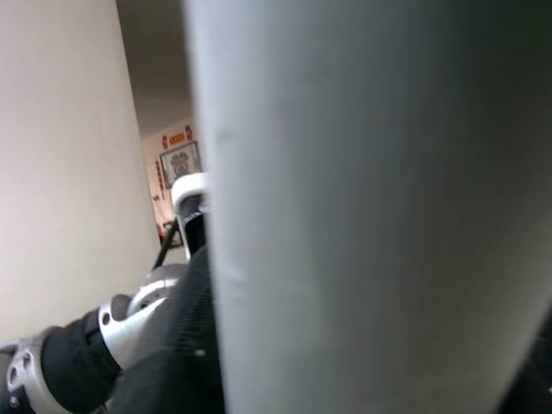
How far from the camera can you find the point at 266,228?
61 millimetres

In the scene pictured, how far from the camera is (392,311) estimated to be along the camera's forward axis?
0.06 metres

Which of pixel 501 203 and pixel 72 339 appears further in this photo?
pixel 72 339

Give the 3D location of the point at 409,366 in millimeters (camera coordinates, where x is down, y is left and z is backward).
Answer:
(31, -25, -65)

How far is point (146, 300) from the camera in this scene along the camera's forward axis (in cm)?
21.6

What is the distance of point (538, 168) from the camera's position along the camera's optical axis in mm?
70

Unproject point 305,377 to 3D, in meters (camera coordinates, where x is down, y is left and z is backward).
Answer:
(0.033, -0.005, -0.066)

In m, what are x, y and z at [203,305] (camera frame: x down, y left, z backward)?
(0.020, 0.014, -0.068)

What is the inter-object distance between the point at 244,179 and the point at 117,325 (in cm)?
19.4

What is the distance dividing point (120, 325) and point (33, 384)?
0.06m

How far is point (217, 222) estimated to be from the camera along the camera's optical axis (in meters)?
0.07

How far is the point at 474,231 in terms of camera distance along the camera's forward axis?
0.06m

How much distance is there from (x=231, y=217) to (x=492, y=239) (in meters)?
0.05

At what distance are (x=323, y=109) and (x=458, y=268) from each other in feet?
0.12

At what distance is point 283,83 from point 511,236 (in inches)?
1.99

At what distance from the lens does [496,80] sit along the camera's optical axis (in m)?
0.06

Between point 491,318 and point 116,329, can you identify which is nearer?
point 491,318

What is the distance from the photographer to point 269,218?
0.06 m

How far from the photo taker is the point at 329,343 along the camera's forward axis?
0.06 metres

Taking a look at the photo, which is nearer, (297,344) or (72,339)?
(297,344)
